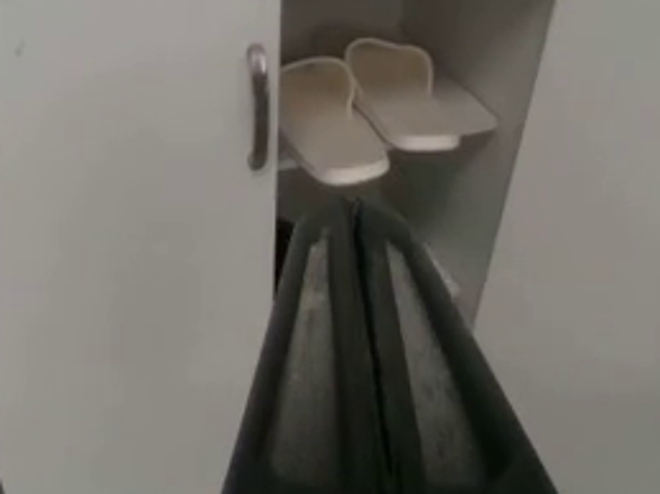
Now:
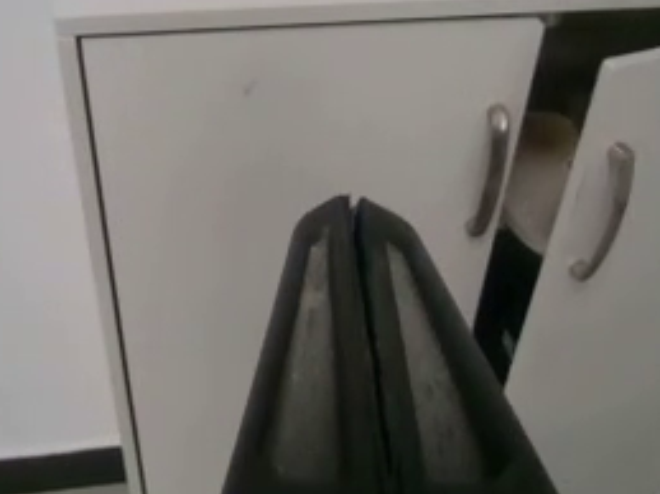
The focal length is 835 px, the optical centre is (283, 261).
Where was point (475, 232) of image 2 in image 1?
[255, 166]
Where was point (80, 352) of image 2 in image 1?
out of view
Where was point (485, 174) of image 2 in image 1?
[254, 111]
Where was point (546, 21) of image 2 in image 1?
out of view
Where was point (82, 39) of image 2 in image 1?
out of view
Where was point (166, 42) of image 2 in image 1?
out of view
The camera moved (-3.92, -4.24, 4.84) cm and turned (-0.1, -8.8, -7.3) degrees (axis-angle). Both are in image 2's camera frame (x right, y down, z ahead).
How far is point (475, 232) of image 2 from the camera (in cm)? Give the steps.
Same point in image 1: (255, 166)
Lens distortion: small
Corrected for the turn = (255, 166) rotated by (0.1, 8.8, 7.3) degrees = (396, 169)
Parallax in x = 396 - 475 = -79 px
Pixels from centre = 396 - 283 = 113 px
Depth = (focal length * move right - pixels from centre * move ahead) / parallax = (835 * (-3.92) - 113 * 4.84) / (-79) = (-3273.2 - 546.92) / (-79) = -3820.12 / (-79) = 48.4 cm
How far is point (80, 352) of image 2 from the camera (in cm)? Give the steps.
Same point in image 1: out of view, so can't triangulate
Depth ≈ 88.3 cm
